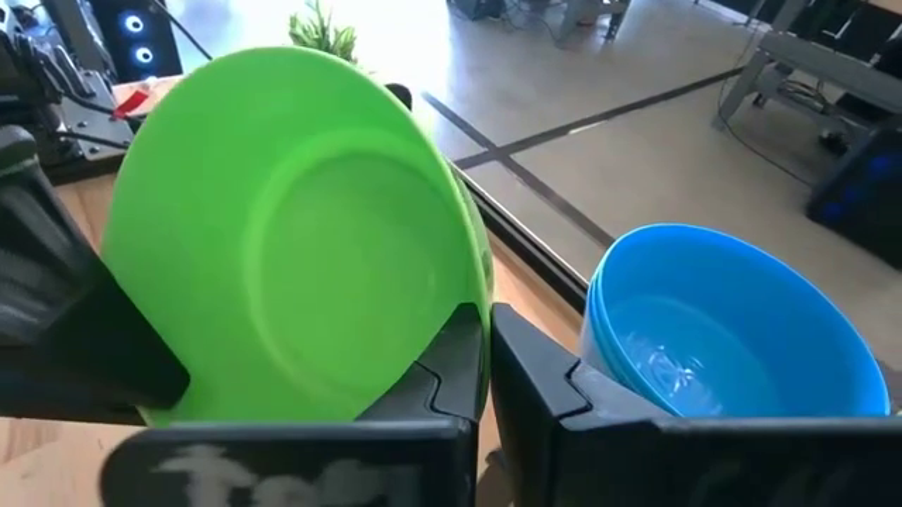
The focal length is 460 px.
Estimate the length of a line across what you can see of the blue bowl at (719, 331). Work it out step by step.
True size ≈ 12.0 cm
Opposite edges: (588, 320), (849, 320)
Size in pixels = 849 - 588 = 261 px
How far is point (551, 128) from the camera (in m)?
2.367
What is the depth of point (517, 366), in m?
0.077
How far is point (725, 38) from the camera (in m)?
3.786
